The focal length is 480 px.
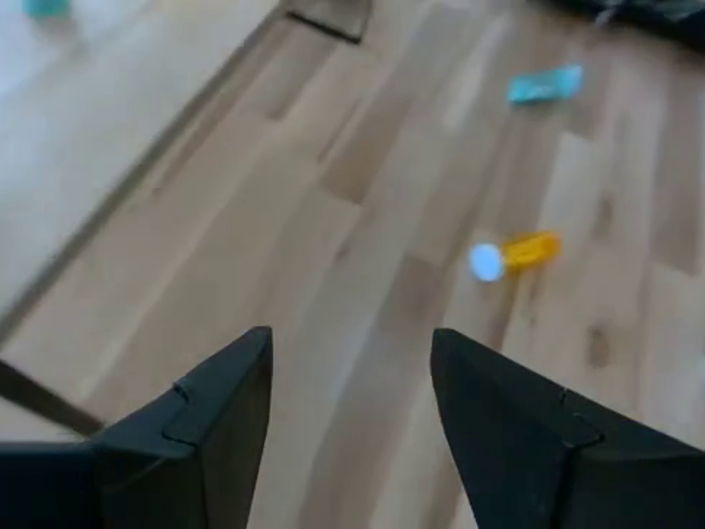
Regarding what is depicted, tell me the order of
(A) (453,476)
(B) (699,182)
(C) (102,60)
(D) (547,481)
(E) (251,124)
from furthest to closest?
(B) (699,182) > (E) (251,124) > (A) (453,476) > (C) (102,60) > (D) (547,481)

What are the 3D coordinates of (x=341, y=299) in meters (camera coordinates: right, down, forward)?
(-0.008, 0.024, 0.330)

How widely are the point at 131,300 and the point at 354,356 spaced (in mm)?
150

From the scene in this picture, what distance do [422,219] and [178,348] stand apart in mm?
203

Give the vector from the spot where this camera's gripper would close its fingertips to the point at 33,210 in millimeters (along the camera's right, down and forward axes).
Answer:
(-116, -39, 51)

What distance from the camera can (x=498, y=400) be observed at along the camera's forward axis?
0.256 ft

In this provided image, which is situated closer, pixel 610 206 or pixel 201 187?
pixel 201 187

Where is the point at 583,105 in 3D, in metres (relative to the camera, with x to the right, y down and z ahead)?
(0.222, -0.154, 0.476)

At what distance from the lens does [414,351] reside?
32.2 cm

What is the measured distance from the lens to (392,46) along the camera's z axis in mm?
469

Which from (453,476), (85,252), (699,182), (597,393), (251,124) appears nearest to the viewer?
(453,476)

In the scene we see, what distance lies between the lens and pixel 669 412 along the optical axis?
13.20 inches

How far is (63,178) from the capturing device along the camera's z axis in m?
0.17

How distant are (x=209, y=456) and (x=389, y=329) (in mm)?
272

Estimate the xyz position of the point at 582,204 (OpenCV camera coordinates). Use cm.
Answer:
(19.1, -5.0, 41.2)

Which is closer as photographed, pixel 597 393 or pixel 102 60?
pixel 102 60

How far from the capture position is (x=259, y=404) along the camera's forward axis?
0.283ft

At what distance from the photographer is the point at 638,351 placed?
35.4cm

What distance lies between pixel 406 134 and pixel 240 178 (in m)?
0.15

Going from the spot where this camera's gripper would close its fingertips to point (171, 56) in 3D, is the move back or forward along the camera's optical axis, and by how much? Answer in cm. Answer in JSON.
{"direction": "forward", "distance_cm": 9.8}

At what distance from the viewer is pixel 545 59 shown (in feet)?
1.64

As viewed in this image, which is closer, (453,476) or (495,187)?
(453,476)

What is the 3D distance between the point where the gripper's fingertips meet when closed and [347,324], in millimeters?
213

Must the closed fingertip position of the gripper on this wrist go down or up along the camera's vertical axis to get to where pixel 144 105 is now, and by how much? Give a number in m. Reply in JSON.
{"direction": "up", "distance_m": 0.086}

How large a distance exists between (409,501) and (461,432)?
0.21m

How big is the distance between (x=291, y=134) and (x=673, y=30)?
45.2cm

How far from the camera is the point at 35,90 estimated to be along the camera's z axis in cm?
18.5
